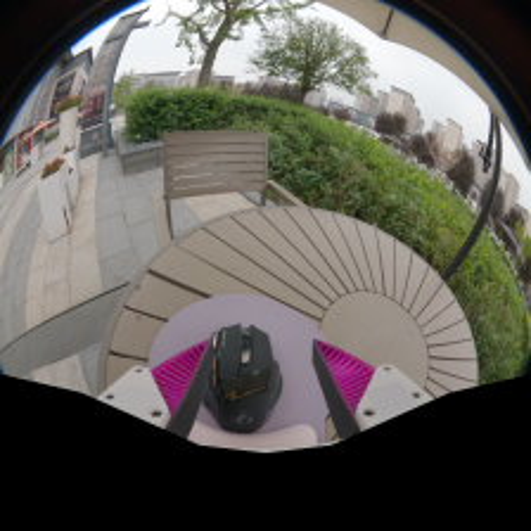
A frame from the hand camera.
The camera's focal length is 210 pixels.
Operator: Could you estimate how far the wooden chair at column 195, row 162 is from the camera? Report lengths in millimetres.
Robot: 750mm
